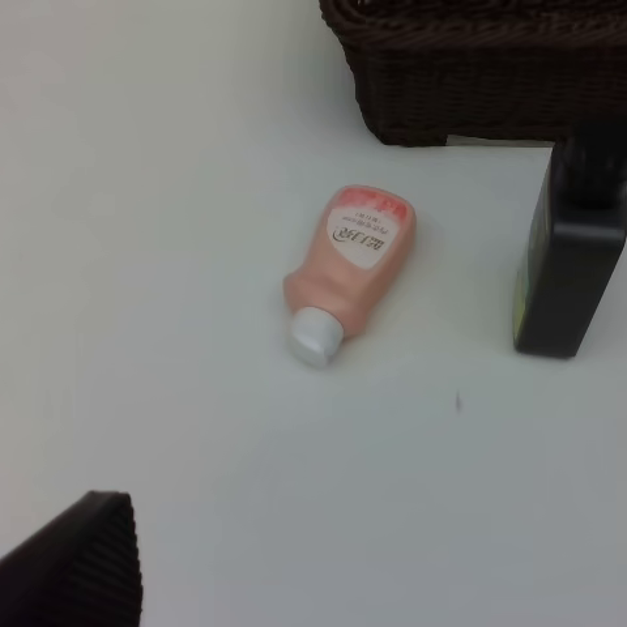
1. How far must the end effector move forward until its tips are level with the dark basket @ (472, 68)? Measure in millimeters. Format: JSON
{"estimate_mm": 385}
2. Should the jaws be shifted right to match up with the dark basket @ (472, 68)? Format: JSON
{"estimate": true}
